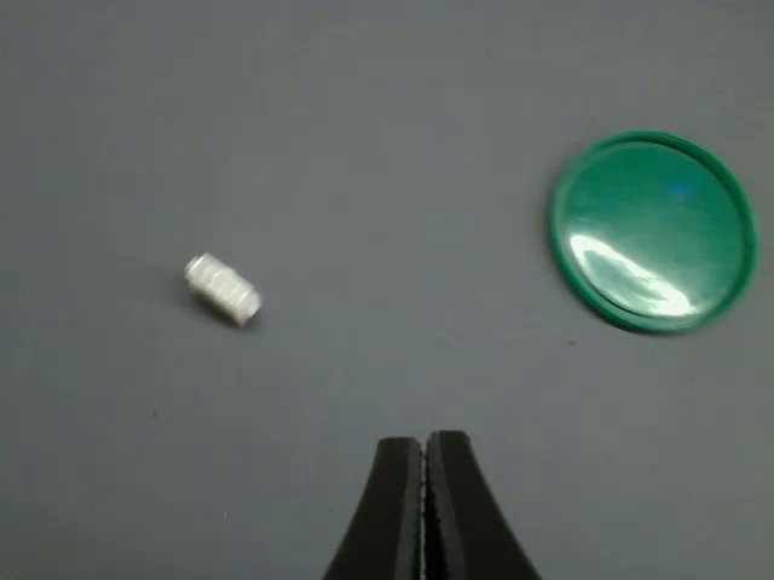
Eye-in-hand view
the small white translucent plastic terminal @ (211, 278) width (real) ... 0.6 in
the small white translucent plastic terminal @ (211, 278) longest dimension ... 1.3 in
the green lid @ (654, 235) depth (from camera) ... 12.3 in
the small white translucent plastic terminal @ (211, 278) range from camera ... 10.9 in
